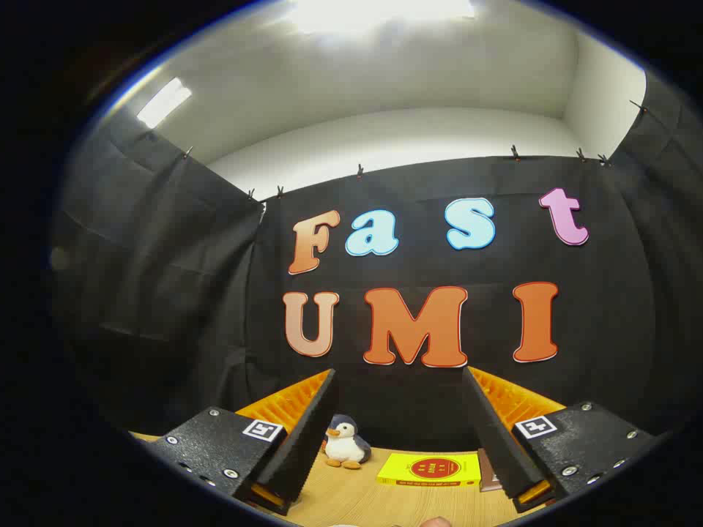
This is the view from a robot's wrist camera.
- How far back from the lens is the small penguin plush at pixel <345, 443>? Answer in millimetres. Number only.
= 474
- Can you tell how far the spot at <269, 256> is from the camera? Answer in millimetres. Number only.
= 1282
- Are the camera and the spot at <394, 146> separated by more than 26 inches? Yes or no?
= Yes.
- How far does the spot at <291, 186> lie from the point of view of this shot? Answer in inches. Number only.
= 66.6
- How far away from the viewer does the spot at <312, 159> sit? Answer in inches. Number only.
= 68.9
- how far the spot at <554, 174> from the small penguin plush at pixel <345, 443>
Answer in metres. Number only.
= 1.312
